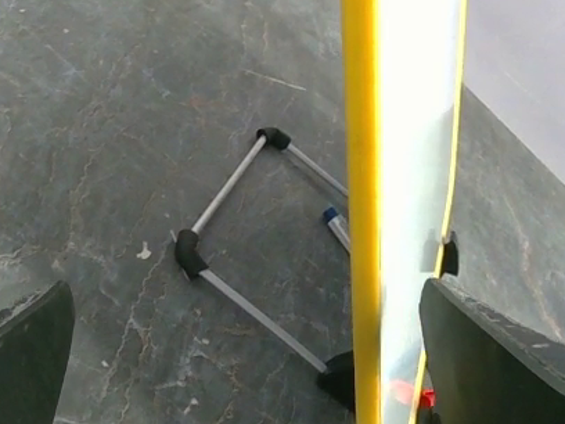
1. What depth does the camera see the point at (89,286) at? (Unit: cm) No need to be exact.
26 centimetres
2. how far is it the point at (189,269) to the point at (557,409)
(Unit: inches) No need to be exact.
9 inches
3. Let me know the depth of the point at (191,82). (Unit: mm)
402 millimetres
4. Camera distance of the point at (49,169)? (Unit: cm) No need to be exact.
28 centimetres
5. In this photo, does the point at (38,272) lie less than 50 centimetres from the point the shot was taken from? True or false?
true
